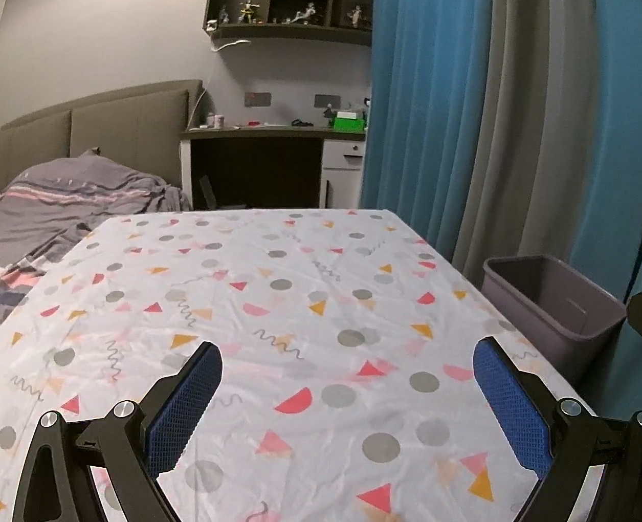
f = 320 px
The grey rectangular plastic bin near (556, 306) lies at roughly 19 inches from the camera.
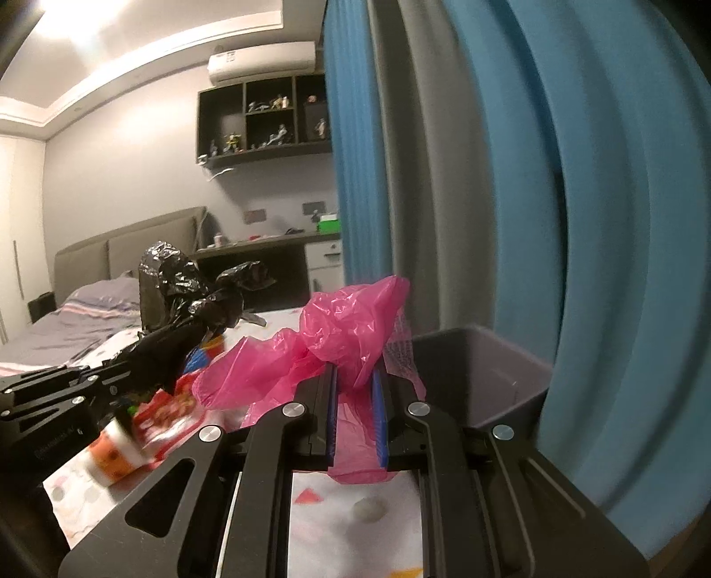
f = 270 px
The pink plastic bag near (350, 320) lies at roughly 4 inches from the camera.
